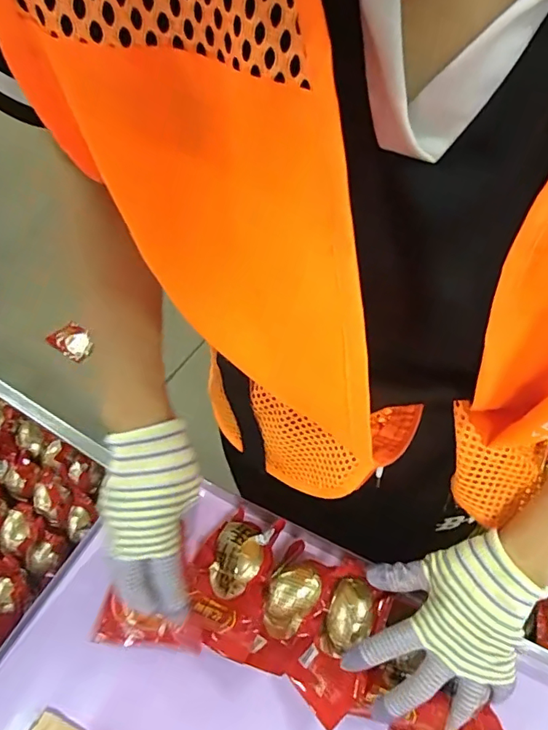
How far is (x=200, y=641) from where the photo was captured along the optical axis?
402 millimetres

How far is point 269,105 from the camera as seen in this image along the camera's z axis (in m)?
0.17

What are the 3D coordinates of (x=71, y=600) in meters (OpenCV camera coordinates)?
(-0.171, 0.207, 0.438)

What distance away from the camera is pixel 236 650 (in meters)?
0.40

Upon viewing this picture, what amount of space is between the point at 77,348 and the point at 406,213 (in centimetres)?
155.2

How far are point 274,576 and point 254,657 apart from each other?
0.07 metres

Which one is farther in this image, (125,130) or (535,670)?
(535,670)

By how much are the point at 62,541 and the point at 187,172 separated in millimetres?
541

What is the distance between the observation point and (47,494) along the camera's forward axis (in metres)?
0.66

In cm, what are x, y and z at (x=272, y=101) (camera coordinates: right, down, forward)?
(0.2, -8.4, 16.9)

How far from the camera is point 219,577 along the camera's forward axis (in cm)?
44.1

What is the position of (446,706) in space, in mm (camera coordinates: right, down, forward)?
(135, 265, 348)

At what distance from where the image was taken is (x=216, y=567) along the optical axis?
17.57 inches

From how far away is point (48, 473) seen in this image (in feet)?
2.22

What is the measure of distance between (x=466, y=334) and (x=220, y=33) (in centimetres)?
15.2

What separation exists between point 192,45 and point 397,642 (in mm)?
386

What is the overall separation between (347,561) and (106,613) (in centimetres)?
21.3

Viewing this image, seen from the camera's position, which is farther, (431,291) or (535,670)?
(535,670)

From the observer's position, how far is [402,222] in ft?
0.66

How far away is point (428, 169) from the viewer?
18.6 cm
